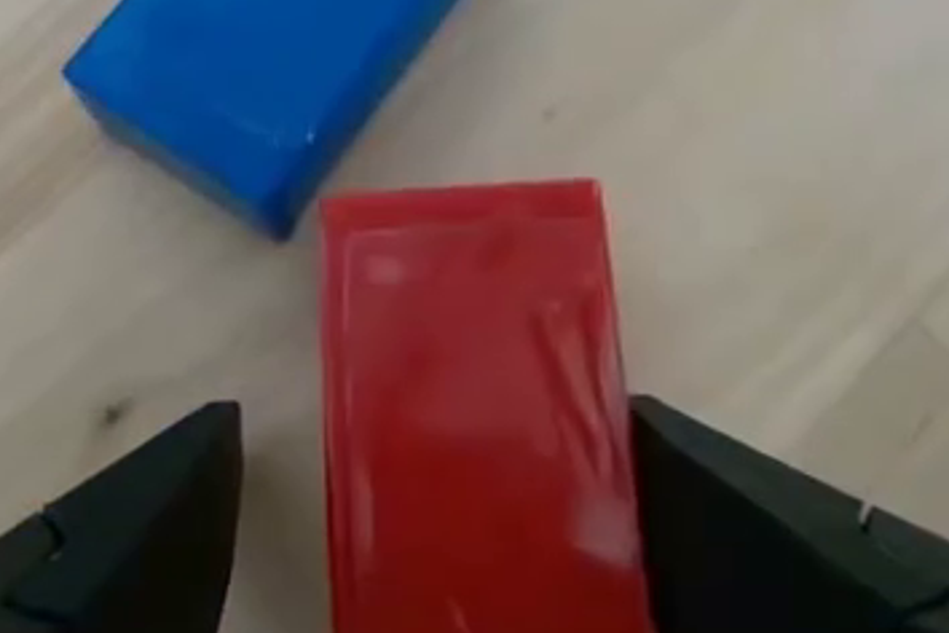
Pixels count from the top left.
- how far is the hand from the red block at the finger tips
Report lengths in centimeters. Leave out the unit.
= 1.5
